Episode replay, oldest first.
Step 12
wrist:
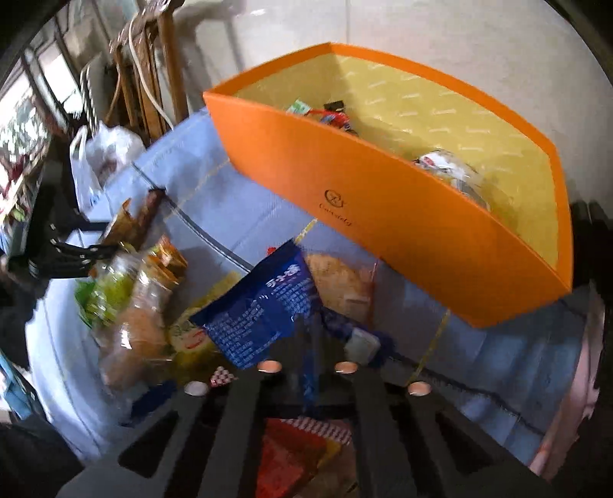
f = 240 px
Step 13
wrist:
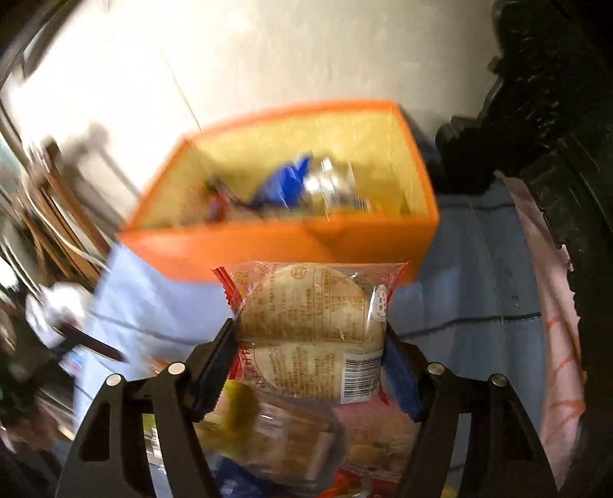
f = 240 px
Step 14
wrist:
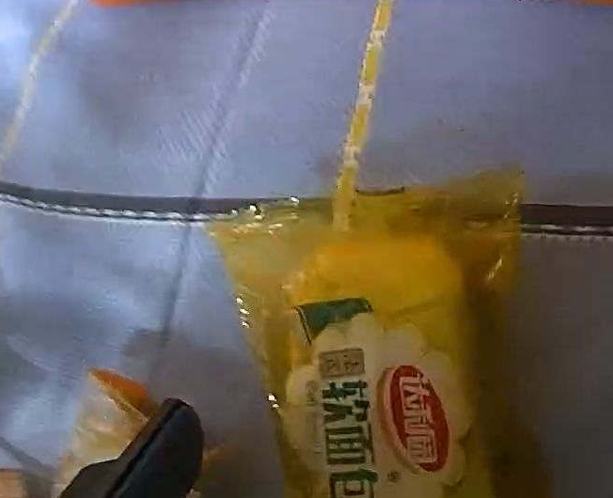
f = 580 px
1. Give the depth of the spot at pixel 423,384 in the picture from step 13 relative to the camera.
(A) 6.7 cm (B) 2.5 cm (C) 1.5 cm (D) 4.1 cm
A
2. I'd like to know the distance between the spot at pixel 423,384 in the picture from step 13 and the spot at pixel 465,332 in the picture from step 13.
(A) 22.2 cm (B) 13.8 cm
B
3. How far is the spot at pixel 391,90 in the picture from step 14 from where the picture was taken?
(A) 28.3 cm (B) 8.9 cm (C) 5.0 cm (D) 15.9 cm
D
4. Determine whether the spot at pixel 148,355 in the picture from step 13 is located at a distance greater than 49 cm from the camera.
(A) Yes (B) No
B
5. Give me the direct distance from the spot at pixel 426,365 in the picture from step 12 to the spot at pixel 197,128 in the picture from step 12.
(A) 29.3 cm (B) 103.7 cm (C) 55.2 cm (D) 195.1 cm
C
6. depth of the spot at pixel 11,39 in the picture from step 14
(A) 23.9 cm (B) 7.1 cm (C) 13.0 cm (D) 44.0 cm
A
